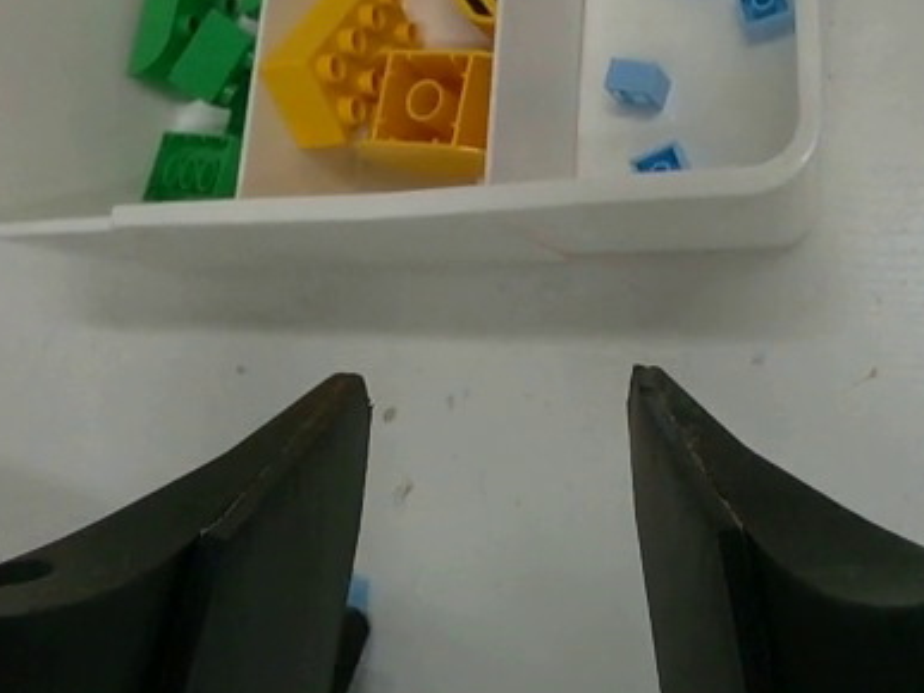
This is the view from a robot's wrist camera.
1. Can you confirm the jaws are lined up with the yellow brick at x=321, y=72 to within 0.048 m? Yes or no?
no
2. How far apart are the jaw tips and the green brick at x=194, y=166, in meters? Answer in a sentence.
From the end effector fingertips to the green brick at x=194, y=166 it is 0.256 m.
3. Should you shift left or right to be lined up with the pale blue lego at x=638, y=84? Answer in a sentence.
Compared with the jaws, the pale blue lego at x=638, y=84 is off to the right.
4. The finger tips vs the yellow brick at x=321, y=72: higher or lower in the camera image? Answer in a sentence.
In the camera image, the finger tips appear lower than the yellow brick at x=321, y=72.
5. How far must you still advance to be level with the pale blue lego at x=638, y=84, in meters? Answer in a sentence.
The remaining forward travel before the fingers are even with the pale blue lego at x=638, y=84 is 0.153 m.
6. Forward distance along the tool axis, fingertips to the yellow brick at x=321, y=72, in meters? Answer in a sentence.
The forward distance from the fingertips along the gripper's pointing direction to the yellow brick at x=321, y=72 is 0.154 m.
